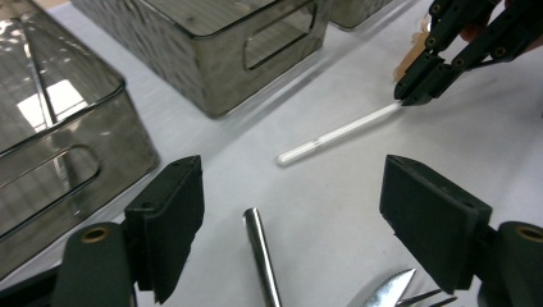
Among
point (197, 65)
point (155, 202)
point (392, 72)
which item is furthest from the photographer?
point (392, 72)

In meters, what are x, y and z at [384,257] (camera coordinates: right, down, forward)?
(0.071, 0.065, 0.173)

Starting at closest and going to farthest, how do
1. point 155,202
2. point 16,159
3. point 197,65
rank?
point 155,202 < point 16,159 < point 197,65

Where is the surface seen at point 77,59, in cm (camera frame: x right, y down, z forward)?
(-13.2, -6.5, 18.8)

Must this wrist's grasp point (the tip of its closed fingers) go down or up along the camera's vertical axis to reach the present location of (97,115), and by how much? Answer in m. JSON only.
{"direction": "up", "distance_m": 0.026}

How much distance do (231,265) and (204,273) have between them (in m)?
0.016

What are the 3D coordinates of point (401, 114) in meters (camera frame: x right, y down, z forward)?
(0.113, -0.034, 0.242)

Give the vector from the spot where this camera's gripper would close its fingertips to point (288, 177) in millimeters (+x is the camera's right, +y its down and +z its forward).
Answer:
(3, 9, 89)

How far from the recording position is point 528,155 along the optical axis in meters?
0.223

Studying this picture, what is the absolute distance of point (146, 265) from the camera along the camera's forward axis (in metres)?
0.067

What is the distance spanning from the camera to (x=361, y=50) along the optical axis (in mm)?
289

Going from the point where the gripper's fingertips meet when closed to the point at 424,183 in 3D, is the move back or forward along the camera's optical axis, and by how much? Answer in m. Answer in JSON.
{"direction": "back", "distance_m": 0.035}

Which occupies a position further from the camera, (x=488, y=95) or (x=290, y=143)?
(x=488, y=95)

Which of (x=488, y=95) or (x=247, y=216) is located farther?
(x=488, y=95)

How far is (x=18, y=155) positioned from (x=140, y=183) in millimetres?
78

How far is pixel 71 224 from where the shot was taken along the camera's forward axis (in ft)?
0.557

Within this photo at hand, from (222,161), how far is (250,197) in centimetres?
3.6

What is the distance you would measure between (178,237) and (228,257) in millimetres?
103

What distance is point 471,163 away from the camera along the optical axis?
0.710 feet

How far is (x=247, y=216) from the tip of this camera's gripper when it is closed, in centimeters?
5.9

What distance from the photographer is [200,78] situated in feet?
0.637

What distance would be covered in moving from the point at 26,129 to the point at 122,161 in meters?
0.109

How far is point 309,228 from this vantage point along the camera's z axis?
0.182 meters

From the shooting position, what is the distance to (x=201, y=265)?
16.6cm

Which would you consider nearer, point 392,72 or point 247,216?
point 247,216

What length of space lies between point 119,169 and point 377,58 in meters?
0.255

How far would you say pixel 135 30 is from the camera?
226 millimetres
